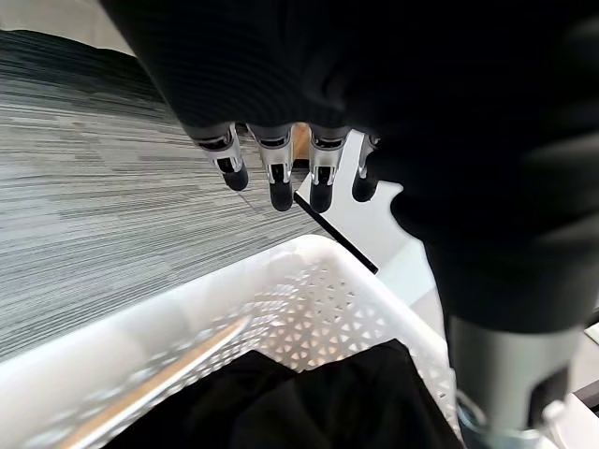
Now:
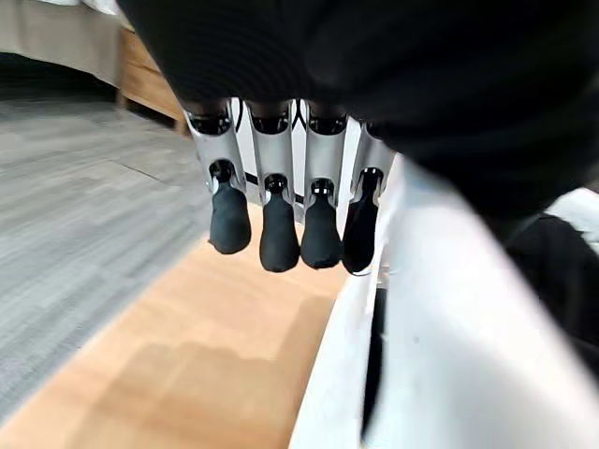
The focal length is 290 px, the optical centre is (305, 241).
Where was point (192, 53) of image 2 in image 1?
on the gripper
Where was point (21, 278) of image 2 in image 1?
[109, 256]
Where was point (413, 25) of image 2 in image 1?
on the gripper
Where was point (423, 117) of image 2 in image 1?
on the gripper
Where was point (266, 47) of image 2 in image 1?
on the gripper
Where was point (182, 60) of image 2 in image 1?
on the gripper
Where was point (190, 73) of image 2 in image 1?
on the gripper
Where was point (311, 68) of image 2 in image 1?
on the gripper
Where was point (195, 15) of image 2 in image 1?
on the gripper
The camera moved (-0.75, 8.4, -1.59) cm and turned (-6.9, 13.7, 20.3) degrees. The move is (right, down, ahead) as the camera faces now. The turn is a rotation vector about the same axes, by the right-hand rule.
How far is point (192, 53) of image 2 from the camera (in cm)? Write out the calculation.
In image 1: it moves with the camera, so can't triangulate
Estimated depth ~ 4.6 cm
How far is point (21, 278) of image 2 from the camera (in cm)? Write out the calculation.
In image 1: (109, 256)
Lens distortion: small
Corrected for the turn = (109, 256) rotated by (6.9, -13.7, -20.3) degrees = (8, 316)
Shift in y = 316 - 278 = 38 px
Pixels from centre = 316 - 241 = 75 px
Depth = (focal length * move down - pixels from centre * move ahead) / shift = (290 * 8.4 - 75 * (-1.59)) / 38 = (2436 - (-119.25)) / 38 = 2555.25 / 38 = 67.2 cm
